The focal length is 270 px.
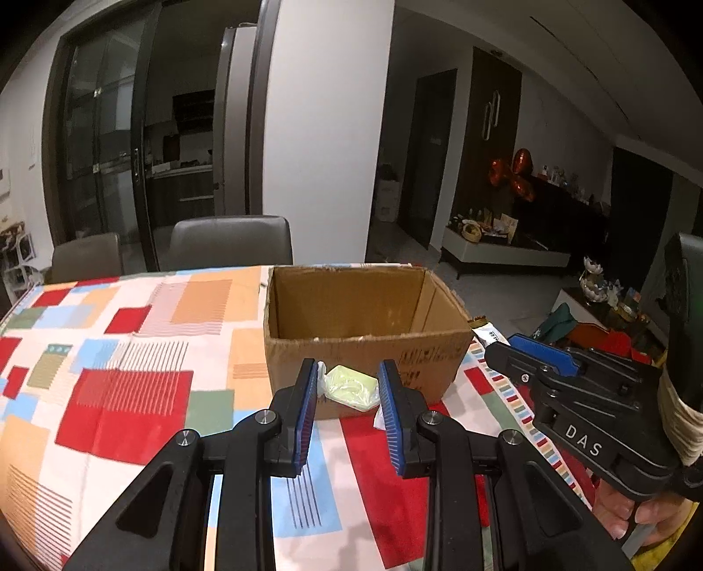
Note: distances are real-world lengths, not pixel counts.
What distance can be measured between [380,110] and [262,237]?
3.278 feet

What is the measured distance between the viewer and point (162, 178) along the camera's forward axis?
250.6 cm

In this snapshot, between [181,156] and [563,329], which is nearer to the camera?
[563,329]

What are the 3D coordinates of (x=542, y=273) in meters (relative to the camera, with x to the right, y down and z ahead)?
(2.463, -0.320, 2.771)

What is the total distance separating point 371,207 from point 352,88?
68.0 cm

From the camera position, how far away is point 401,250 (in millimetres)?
2819

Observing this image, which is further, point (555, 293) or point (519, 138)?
point (555, 293)

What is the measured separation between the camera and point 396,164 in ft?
11.02

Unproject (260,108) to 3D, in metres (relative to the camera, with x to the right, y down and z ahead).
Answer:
(-0.423, -0.914, 1.016)

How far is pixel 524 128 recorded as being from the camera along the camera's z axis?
198.2 centimetres

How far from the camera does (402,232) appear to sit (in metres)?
3.37

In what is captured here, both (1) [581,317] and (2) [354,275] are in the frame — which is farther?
(1) [581,317]

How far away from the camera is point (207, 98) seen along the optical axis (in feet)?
7.48

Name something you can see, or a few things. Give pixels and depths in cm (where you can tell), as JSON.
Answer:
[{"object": "open cardboard box", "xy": [365, 347], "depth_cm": 25.7}, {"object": "patchwork tablecloth", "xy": [123, 395]}, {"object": "pale green wrapped candy", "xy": [351, 387], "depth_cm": 13.4}]

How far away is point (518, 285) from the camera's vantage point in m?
2.44

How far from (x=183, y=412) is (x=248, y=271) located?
0.42 metres

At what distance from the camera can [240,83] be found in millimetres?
1005

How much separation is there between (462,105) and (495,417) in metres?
2.70
